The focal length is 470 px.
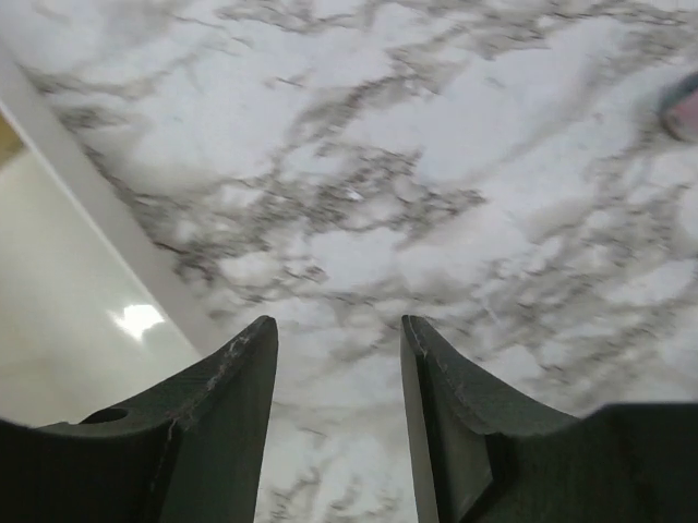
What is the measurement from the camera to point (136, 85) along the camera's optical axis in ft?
1.02

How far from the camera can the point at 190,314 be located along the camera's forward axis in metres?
0.27

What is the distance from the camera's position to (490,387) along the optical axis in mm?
88

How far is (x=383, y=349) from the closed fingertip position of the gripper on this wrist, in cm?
16.9

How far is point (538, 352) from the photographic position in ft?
1.05

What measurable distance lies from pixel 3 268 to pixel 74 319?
0.173 ft

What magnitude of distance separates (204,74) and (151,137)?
5.5 centimetres

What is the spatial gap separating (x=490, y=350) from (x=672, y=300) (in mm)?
140

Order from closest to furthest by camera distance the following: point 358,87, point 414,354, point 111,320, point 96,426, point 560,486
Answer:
point 560,486 → point 96,426 → point 414,354 → point 111,320 → point 358,87

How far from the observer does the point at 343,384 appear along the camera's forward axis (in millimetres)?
309

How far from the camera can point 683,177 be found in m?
0.33

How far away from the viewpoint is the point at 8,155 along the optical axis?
0.29m

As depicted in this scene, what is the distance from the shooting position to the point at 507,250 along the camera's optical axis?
1.056 feet

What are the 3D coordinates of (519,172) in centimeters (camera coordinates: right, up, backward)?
(11.9, 6.2, -32.6)

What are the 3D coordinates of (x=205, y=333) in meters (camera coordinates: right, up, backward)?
(-0.081, -0.041, -0.268)

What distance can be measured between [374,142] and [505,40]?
4.76 inches

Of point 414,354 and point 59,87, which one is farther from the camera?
point 59,87

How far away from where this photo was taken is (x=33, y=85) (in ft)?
1.00

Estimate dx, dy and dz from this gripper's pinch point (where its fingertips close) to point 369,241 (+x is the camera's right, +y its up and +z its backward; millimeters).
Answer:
(16, 34, -167)

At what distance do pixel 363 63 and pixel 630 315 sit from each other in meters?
0.26

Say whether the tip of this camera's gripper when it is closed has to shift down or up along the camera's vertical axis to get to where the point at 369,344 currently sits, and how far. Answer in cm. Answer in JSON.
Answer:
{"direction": "down", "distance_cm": 3.5}

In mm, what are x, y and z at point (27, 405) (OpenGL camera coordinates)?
(-170, -77, -252)

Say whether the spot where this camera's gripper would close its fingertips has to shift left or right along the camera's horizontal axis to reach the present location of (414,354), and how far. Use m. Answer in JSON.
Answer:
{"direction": "right", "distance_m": 0.020}

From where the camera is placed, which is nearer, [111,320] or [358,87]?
[111,320]

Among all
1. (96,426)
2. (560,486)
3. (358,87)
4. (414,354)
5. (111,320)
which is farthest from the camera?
(358,87)

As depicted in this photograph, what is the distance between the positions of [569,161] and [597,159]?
0.068 ft

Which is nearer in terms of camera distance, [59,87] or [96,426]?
[96,426]
